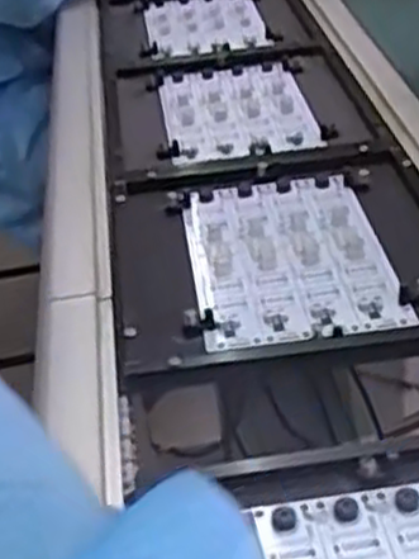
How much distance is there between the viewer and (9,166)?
1.456 metres

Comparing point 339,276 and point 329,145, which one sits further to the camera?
point 329,145

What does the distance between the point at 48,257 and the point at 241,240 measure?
0.142 metres

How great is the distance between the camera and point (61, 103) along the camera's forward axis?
1.034 m

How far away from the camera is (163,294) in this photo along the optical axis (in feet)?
2.042

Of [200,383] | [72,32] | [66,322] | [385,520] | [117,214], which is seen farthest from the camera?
[72,32]

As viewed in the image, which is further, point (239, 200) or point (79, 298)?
point (239, 200)

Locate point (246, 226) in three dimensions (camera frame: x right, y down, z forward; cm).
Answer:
(2.8, -4.0, 72.0)

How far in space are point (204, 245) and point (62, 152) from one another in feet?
0.850

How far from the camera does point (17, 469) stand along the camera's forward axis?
299 mm

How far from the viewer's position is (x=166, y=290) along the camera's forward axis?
623mm

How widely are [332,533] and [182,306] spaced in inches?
7.92

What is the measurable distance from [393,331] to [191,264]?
15.4 cm

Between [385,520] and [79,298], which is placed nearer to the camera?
[385,520]

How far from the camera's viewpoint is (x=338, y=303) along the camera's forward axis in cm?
61.8

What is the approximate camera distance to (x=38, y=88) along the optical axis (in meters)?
1.409

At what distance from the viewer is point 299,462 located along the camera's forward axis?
480 mm

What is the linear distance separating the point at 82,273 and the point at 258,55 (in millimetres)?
458

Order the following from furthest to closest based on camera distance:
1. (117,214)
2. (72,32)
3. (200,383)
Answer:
1. (72,32)
2. (117,214)
3. (200,383)

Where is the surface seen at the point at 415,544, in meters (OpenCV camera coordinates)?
(0.096, 0.123, 0.438)

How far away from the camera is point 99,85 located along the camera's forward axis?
1.009 m

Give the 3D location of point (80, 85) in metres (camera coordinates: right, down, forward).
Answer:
(-0.139, -0.208, 1.042)

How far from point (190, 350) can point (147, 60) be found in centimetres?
54.1
